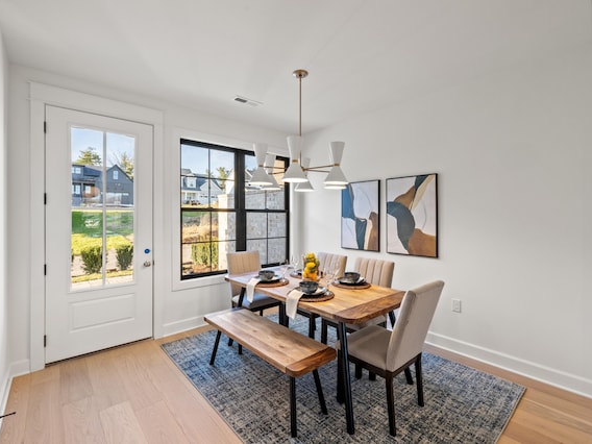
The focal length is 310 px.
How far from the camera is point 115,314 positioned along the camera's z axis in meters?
3.23

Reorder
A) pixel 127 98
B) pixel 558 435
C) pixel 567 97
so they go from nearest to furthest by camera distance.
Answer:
pixel 558 435, pixel 567 97, pixel 127 98

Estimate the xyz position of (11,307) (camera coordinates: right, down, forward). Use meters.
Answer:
(-2.47, 0.75, 2.72)

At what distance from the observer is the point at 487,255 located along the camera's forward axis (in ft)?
9.43

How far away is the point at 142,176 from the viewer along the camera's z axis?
3376 mm

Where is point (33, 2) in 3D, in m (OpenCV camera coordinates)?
(-1.64, -1.37, 1.96)

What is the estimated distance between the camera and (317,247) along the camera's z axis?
15.0 ft

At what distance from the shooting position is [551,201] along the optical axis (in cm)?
250

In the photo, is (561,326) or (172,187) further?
(172,187)

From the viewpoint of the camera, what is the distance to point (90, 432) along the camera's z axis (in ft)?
6.61

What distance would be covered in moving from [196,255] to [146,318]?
88 cm

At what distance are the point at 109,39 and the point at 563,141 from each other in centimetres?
362

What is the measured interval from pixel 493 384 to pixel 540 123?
220cm

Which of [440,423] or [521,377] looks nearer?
[440,423]

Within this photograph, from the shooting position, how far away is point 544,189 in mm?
2532

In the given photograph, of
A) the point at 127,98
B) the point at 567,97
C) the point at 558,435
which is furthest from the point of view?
the point at 127,98

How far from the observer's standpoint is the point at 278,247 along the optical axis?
473cm

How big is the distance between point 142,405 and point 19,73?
296cm

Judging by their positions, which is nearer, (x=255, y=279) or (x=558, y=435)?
(x=558, y=435)

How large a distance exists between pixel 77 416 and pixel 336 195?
344 centimetres

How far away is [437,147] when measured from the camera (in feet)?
10.5

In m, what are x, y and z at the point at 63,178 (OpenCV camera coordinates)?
(-2.17, -0.40, 2.92)

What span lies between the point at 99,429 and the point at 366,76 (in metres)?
3.45
